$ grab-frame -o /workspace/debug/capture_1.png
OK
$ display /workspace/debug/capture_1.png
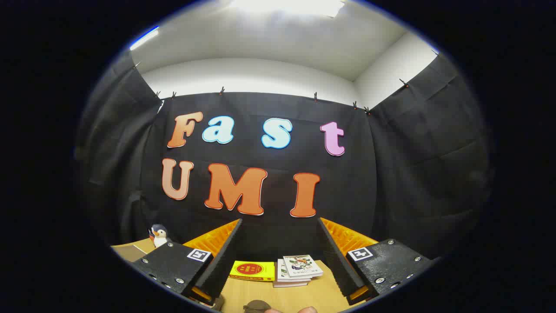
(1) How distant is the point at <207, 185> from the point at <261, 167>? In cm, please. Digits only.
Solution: 36.9
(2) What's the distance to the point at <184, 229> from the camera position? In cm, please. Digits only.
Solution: 69.0
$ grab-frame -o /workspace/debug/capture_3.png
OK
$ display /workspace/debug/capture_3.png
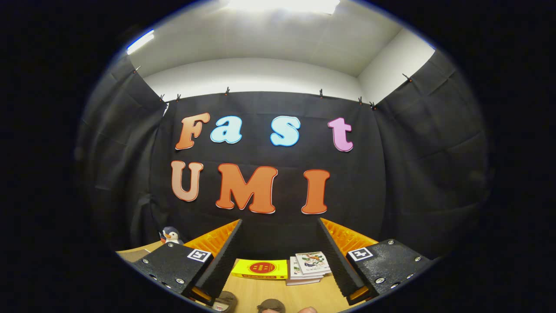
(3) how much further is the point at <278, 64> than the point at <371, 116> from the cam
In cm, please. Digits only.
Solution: 59.6
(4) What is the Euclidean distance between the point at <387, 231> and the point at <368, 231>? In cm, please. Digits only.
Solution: 15.9
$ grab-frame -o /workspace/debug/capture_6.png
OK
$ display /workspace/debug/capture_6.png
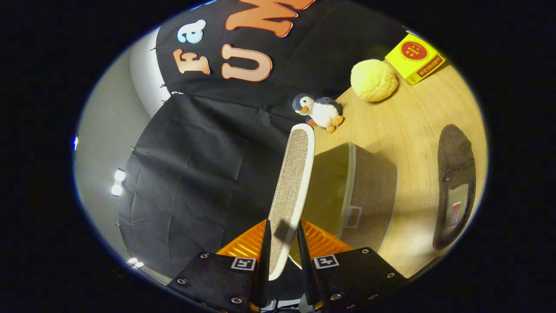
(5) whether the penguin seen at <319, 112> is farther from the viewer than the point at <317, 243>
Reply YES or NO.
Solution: YES
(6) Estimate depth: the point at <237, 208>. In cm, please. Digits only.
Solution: 86.4
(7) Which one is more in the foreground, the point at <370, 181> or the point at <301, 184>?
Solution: point at <301, 184>
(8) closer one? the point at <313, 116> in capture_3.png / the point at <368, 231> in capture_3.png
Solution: point at <368, 231> in capture_3.png
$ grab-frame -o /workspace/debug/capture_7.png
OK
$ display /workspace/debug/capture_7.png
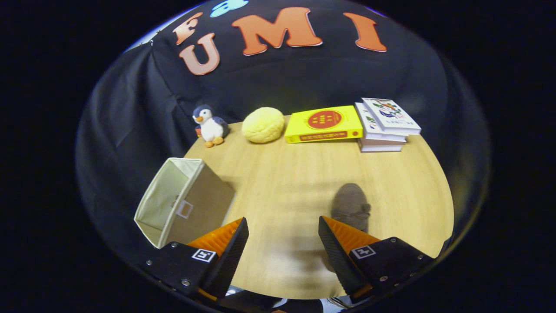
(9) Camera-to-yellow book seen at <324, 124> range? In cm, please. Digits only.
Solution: 45.8
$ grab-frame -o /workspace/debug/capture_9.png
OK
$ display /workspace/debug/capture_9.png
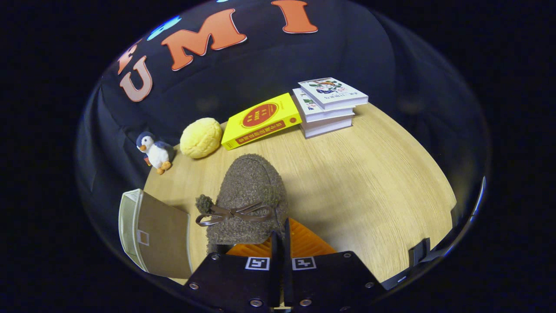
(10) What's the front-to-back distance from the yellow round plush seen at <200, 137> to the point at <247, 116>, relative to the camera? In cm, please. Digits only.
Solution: 6.5
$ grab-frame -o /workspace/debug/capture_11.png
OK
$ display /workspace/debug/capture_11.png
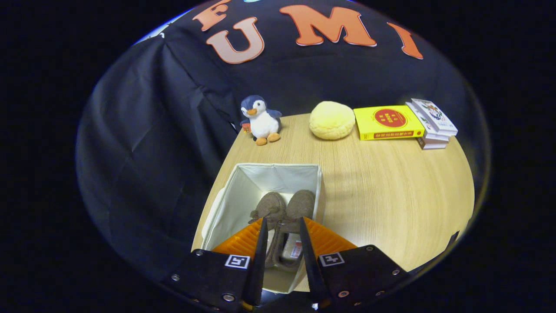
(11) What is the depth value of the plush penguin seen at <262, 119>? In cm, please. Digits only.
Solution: 54.3
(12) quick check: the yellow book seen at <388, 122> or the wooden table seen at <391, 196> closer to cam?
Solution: wooden table
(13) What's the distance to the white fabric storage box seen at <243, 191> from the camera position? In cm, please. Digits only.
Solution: 33.7
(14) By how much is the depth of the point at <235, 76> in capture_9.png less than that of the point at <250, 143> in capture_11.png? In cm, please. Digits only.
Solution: 17.6
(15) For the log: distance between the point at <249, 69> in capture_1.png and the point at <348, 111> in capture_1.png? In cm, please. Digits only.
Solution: 147.5
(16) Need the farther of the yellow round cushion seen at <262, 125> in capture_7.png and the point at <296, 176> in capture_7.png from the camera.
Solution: yellow round cushion seen at <262, 125> in capture_7.png
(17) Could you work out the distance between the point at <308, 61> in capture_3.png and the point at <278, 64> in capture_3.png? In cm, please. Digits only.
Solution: 54.3
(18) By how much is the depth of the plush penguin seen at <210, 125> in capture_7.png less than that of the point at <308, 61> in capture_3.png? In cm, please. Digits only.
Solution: 116.4
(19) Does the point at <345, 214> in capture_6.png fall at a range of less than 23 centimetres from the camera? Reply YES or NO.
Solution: YES
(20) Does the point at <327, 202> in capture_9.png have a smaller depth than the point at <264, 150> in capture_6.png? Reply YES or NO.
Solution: YES
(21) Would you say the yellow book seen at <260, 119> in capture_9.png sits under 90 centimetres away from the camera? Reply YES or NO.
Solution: YES
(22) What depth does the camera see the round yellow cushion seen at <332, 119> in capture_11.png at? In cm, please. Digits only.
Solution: 42.9
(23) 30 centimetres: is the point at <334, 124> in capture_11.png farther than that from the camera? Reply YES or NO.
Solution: YES
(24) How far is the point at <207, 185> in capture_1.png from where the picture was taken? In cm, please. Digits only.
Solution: 80.1
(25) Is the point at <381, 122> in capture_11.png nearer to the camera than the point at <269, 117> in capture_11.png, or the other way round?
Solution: point at <381, 122> in capture_11.png
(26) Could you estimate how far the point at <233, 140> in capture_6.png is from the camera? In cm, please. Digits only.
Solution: 97.3
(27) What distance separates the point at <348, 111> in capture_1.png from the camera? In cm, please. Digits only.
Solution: 115.4
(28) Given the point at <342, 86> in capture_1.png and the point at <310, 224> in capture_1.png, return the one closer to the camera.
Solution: point at <310, 224> in capture_1.png
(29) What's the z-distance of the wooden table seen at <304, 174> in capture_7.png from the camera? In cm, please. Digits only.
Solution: 40.8
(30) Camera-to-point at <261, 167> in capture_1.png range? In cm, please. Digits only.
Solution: 86.9
